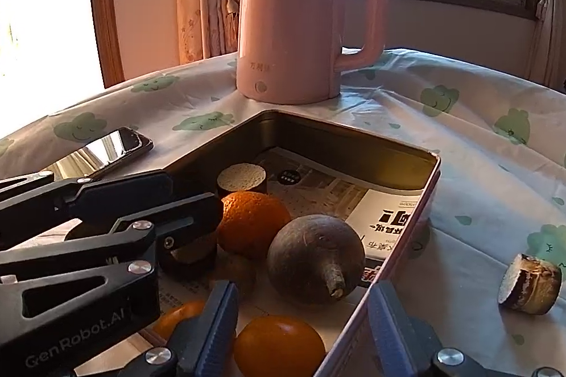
(1) What would the coordinates of the pink kettle be in the camera's reference frame (x right, y down, z forward), in centimeters?
Solution: (1.3, -20.7, 36.3)
(2) Give the position of the phone in the camera frame (x right, y down, z forward), in centimeters.
Solution: (-19.0, -4.7, 30.9)
